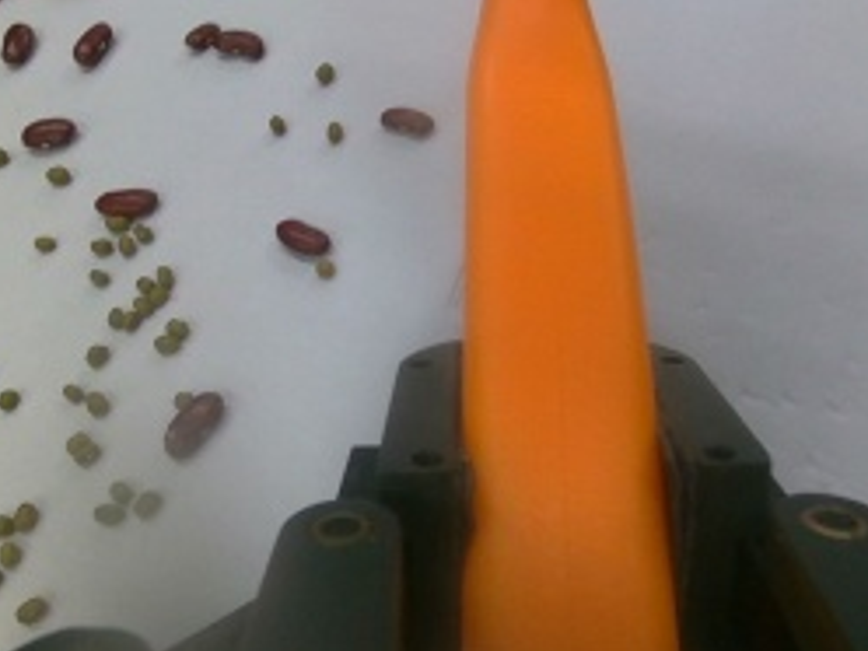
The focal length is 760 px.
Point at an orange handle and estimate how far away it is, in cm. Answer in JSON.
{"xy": [568, 582], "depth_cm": 7.3}
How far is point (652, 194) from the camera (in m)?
0.183
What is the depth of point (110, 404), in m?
0.172
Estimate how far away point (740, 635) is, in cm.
7.6
